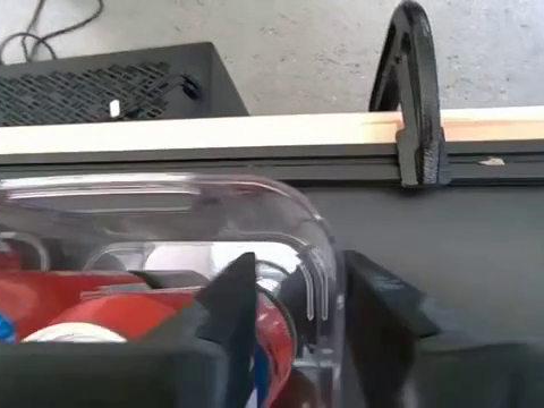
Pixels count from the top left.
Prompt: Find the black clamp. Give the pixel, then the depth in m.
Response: (416, 103), 0.18 meters

